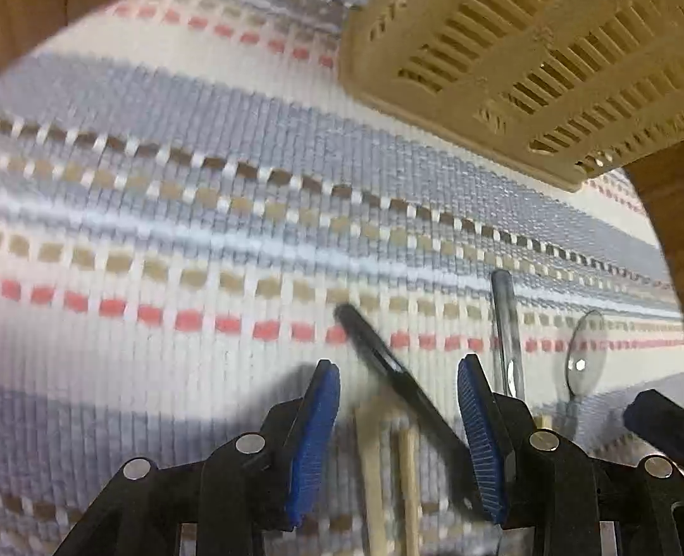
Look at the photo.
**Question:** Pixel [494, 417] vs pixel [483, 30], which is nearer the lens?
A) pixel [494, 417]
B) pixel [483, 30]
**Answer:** A) pixel [494, 417]

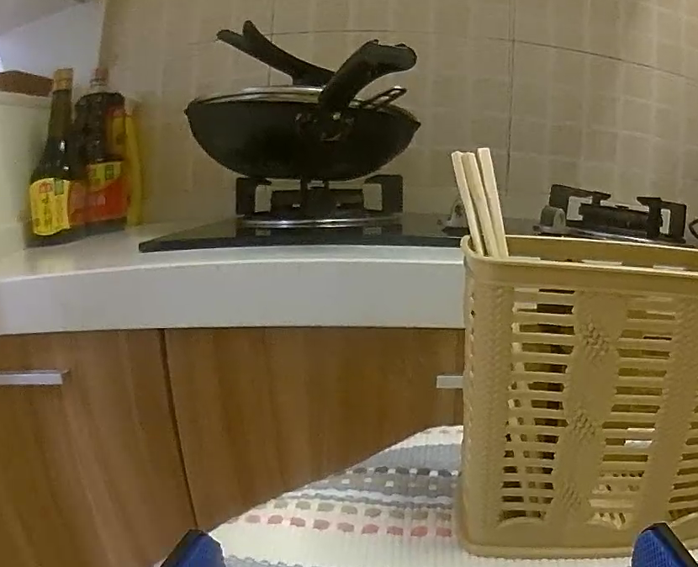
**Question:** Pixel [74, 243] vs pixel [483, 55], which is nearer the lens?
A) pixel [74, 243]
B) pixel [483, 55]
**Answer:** A) pixel [74, 243]

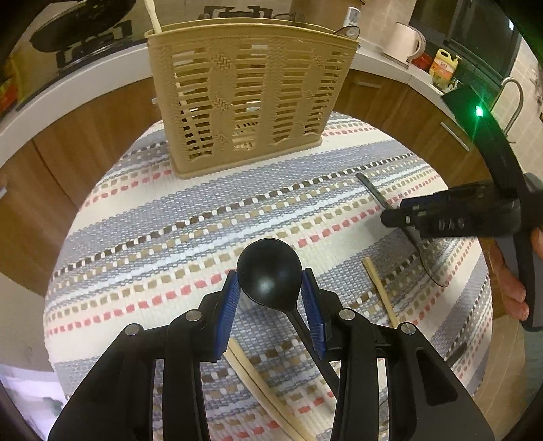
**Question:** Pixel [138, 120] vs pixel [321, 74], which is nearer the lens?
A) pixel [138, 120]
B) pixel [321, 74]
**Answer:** B) pixel [321, 74]

